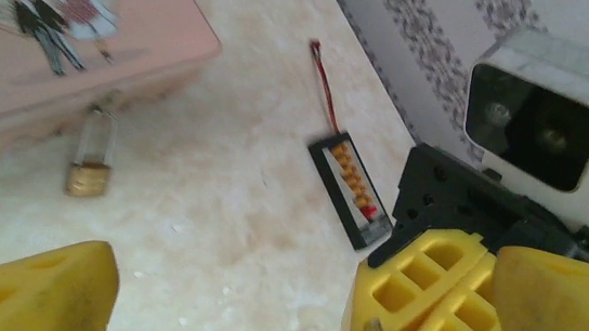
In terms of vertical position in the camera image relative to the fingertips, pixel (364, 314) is further down.
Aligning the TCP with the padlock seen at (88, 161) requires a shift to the left.
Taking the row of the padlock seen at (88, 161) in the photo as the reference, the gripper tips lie below it.
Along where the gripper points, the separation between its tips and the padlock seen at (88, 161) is 218 millimetres.
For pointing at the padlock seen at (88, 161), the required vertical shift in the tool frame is down.
